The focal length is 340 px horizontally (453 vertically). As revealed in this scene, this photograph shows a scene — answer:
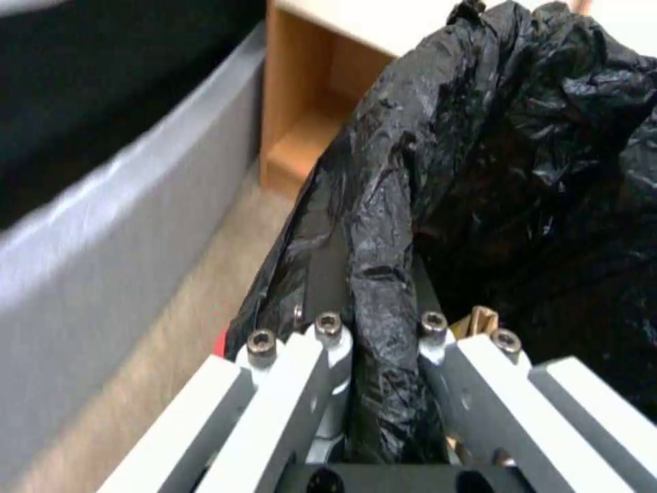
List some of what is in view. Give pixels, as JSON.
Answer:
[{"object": "black bag", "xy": [479, 171]}]

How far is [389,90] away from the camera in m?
0.133

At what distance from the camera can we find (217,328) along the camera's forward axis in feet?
1.636

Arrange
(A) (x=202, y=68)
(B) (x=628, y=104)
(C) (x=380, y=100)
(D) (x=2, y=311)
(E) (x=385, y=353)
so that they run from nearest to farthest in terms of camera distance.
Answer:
(E) (x=385, y=353) < (C) (x=380, y=100) < (B) (x=628, y=104) < (D) (x=2, y=311) < (A) (x=202, y=68)

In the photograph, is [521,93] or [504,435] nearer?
[504,435]

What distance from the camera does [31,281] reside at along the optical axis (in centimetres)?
28.2

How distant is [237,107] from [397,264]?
487mm

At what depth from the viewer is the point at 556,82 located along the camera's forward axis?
6.47 inches

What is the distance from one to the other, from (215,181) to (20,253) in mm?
272

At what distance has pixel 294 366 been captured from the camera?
0.081m

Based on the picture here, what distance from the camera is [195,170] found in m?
0.454

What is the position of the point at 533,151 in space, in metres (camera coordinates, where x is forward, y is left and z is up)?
(0.185, -0.114, 0.039)

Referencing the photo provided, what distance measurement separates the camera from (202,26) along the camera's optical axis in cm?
48.2

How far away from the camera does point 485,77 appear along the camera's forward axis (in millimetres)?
152

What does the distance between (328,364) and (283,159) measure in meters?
0.577

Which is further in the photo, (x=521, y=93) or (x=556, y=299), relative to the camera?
(x=556, y=299)

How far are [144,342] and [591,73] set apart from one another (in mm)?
515

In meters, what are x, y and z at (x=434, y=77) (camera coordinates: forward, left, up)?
(0.135, -0.043, 0.051)
